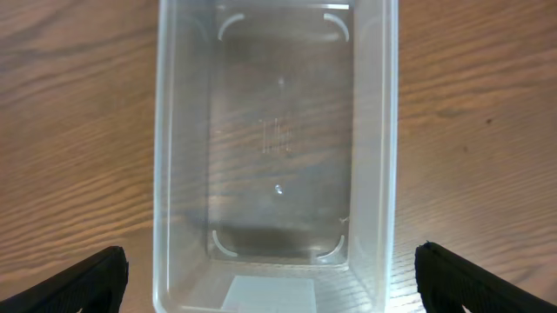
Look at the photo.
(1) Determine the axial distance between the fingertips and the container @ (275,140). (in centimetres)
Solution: around 22.3 cm
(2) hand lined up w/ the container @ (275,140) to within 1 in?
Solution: nope
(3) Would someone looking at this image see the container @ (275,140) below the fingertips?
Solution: nope
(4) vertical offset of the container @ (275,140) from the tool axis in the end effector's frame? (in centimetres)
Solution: down by 5.1 cm
